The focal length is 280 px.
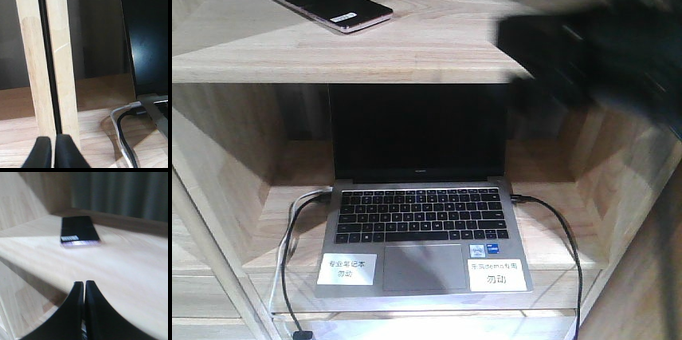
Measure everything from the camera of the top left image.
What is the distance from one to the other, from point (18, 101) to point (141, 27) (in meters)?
0.26

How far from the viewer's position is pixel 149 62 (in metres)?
0.49

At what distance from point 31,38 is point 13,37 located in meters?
0.41

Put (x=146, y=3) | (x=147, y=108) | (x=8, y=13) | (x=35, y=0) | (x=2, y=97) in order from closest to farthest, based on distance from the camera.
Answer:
(x=35, y=0) < (x=147, y=108) < (x=146, y=3) < (x=2, y=97) < (x=8, y=13)

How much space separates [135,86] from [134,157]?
150mm

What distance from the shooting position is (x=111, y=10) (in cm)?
61.1

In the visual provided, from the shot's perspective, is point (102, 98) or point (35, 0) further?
point (102, 98)

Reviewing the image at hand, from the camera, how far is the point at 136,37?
1.588ft

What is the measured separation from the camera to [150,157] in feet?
1.21

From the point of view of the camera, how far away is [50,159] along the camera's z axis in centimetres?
9.5

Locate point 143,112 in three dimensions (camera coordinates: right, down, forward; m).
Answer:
(0.091, 0.044, 0.444)

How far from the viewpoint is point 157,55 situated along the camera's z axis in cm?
48.8

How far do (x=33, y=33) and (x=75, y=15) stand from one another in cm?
38.0

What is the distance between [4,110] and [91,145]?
0.19 meters

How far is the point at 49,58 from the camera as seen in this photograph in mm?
259

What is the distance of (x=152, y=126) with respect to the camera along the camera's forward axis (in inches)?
16.85

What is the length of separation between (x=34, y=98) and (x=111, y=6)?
1.319ft

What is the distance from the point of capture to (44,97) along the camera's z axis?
26.3cm

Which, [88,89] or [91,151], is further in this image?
[88,89]

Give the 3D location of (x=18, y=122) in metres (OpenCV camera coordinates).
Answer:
(-0.108, 0.065, 0.454)

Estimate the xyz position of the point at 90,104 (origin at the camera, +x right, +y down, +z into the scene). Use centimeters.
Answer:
(1.1, 3.7, 49.7)

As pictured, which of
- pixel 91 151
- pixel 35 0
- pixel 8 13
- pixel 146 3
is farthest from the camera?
pixel 8 13

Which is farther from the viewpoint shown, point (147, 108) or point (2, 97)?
point (2, 97)
